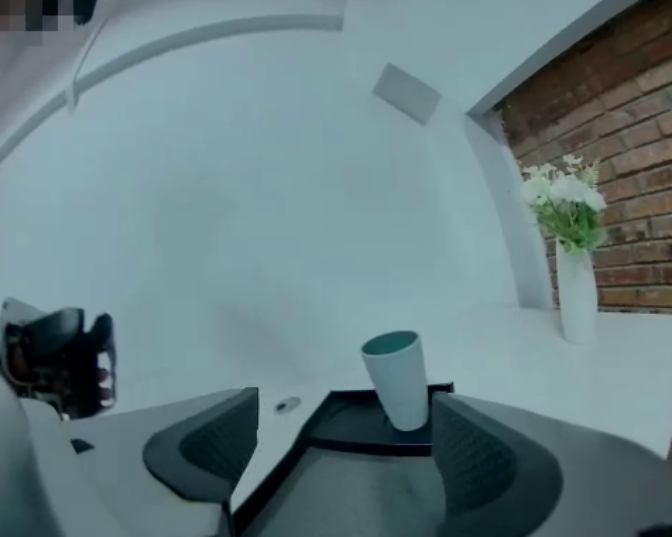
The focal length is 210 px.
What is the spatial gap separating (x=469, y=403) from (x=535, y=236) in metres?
0.766

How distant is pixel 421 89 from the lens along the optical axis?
546 mm

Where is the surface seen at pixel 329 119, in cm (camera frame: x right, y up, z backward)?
(-2.3, 46.3, -59.3)

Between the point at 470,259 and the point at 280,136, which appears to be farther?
the point at 470,259

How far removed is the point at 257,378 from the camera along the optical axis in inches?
18.89

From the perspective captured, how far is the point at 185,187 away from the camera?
48.6 cm

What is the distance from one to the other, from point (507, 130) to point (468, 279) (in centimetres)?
52.3

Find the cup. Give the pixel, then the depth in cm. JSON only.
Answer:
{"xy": [397, 378], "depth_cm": 21.8}

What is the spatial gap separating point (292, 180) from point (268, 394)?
56.3 centimetres

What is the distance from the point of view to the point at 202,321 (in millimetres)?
465

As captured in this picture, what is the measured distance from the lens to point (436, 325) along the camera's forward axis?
23.45 inches

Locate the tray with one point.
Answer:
[345, 498]

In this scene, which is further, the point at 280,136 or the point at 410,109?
the point at 410,109

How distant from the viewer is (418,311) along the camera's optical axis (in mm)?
585

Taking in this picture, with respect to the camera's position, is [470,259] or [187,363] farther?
[470,259]

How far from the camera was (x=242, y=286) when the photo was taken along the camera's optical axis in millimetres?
495

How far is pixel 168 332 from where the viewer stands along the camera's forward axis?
1.455 ft

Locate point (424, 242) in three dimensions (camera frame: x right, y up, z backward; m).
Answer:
(0.266, 0.081, -0.613)

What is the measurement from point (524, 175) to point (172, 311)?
3.577 feet
